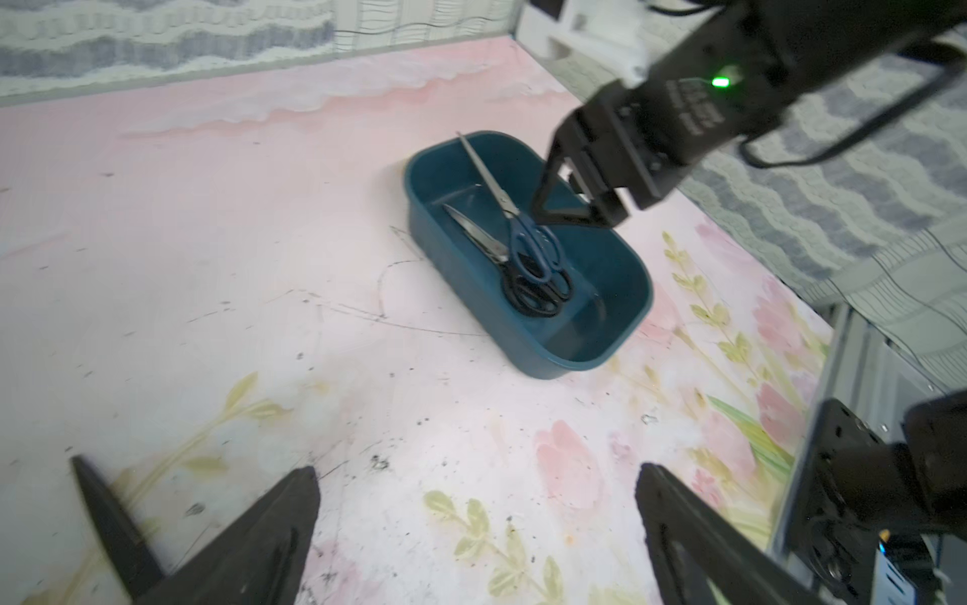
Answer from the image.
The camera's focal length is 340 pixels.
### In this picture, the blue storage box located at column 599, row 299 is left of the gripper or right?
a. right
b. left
a

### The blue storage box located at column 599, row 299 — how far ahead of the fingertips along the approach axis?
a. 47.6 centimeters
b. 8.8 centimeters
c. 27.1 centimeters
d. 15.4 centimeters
c

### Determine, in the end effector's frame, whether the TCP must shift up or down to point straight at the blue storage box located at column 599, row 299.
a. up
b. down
b

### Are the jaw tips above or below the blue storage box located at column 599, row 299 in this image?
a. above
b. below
b

